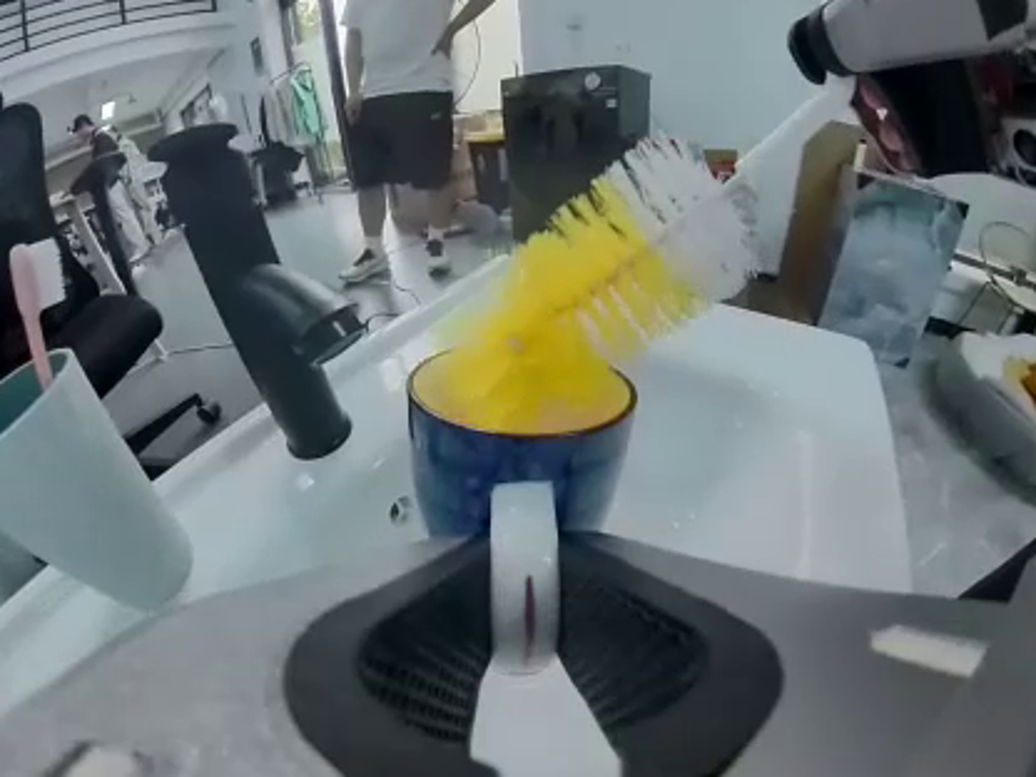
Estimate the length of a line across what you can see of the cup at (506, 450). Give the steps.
Actual size ~ 6.5 cm
Edges: (412, 440), (620, 464)
Apparent size = sqrt((620 - 412)**2 + (464 - 440)**2) = 209 px
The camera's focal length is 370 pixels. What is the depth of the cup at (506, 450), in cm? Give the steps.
Distance from the camera = focal length * actual size / apparent size = 370 * 6.5 / 209 = 11.5 cm
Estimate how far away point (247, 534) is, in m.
0.17
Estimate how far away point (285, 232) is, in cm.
283.2
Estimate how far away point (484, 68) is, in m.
2.46
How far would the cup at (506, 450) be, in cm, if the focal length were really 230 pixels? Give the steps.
Distance from the camera = focal length * actual size / apparent size = 230 * 6.5 / 209 = 7.2 cm
